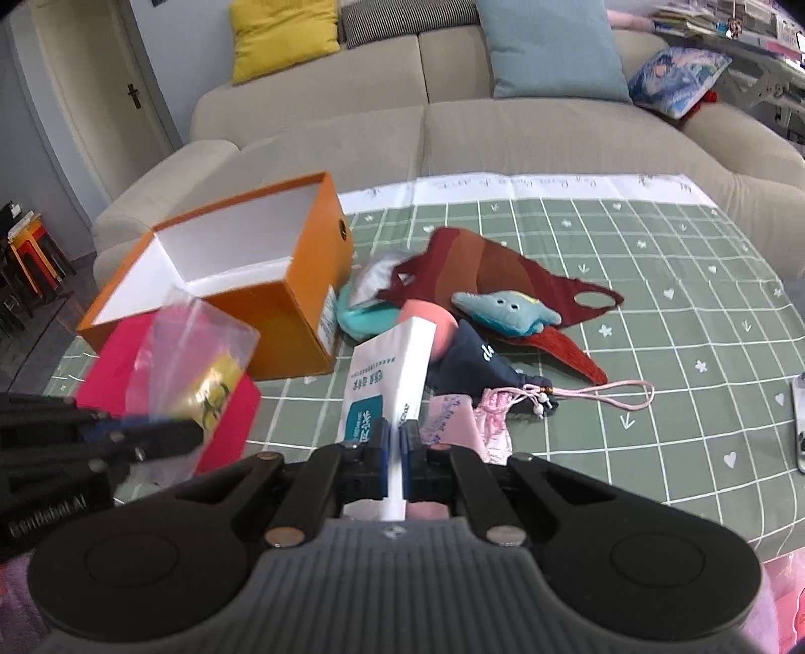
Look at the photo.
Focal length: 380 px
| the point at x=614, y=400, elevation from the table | 0 mm |
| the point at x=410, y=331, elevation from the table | 138 mm |
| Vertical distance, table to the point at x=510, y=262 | 17 mm |
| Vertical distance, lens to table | 257 mm |
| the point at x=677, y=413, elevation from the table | 0 mm |
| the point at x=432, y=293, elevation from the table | 47 mm |
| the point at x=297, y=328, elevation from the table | 63 mm |
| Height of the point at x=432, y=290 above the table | 48 mm |
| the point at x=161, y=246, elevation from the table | 80 mm |
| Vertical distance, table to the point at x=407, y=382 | 131 mm |
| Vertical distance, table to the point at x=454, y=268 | 48 mm |
